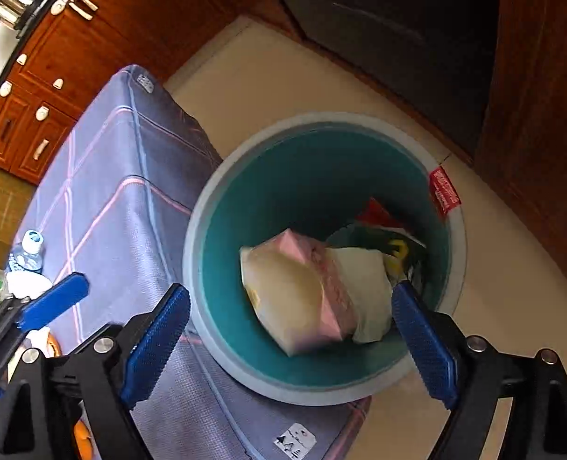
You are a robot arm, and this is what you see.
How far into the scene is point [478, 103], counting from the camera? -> about 32.5cm
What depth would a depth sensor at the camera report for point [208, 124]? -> about 94.5cm
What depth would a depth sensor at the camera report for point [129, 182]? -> about 25.4cm
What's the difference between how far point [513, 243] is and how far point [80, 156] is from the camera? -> about 10.8cm
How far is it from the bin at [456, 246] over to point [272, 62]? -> about 93.5cm
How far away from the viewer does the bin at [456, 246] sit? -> about 16.0cm
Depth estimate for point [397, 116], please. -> about 62.4cm
